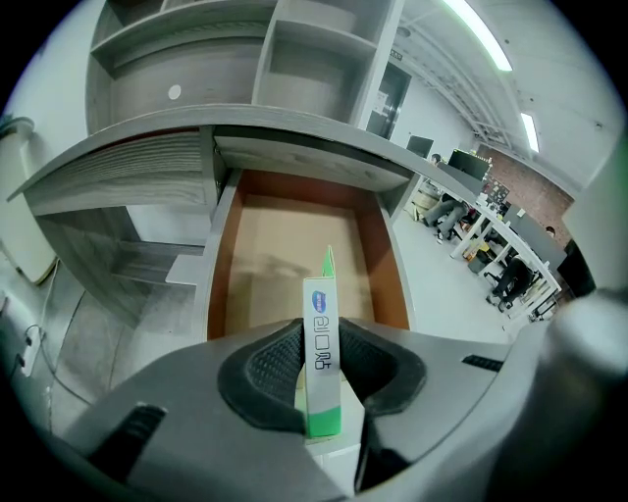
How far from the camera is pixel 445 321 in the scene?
83.0cm

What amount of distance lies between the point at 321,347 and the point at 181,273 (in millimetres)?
551

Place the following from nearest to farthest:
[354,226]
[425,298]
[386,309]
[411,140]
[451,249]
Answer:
[386,309] → [354,226] → [425,298] → [451,249] → [411,140]

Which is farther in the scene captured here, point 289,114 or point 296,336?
point 296,336

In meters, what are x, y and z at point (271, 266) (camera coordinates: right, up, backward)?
(-0.052, -0.022, -0.168)

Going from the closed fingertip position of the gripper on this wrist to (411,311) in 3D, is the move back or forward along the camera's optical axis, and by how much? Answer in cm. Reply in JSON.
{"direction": "forward", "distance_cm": 2.1}

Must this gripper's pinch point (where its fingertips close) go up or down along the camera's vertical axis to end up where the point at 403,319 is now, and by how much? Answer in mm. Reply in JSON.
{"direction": "down", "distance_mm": 20}

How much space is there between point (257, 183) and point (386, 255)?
0.633 feet

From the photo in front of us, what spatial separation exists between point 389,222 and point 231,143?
0.631 feet

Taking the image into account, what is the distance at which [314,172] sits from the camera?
6.29 inches

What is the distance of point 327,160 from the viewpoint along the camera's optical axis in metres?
0.14

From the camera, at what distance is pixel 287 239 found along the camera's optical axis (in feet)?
0.62

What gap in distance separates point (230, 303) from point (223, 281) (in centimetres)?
2.9

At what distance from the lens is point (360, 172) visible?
0.501ft

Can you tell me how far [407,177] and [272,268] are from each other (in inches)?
7.61

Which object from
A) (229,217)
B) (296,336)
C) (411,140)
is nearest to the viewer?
(296,336)

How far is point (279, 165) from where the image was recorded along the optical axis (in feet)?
0.48

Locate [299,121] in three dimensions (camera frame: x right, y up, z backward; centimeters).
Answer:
(-0.9, 7.2, -6.9)

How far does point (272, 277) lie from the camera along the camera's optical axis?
0.534 ft

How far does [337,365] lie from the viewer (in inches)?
3.66

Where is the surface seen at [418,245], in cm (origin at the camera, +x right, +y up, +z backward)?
(119.8, 2.7, -152.2)

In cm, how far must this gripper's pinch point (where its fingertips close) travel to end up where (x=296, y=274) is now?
7.3

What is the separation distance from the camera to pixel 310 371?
0.09m

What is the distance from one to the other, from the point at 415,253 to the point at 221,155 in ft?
5.63

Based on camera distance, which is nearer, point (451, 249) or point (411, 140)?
point (451, 249)

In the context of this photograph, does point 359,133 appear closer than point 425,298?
Yes

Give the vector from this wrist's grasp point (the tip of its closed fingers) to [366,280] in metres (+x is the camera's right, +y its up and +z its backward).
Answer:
(0.060, 0.009, -0.079)
